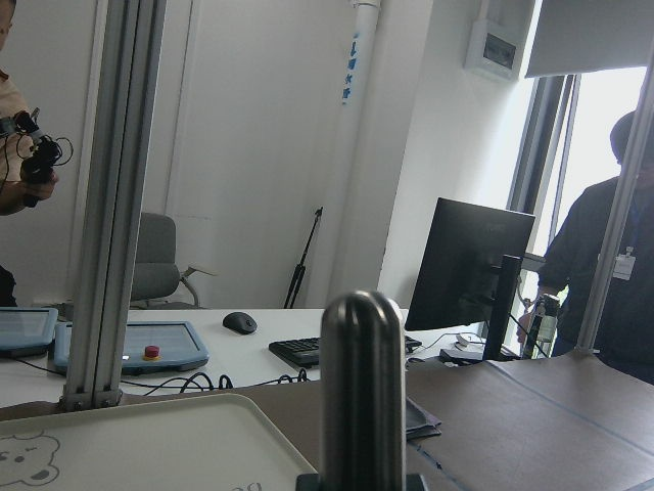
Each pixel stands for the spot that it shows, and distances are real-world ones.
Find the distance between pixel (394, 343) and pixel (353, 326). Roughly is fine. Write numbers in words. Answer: one centimetre
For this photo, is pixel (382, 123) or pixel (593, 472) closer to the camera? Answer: pixel (593, 472)
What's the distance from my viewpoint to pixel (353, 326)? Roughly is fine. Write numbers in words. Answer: eleven centimetres
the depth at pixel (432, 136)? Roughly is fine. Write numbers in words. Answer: two hundred forty-seven centimetres
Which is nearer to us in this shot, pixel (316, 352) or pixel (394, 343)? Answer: pixel (394, 343)
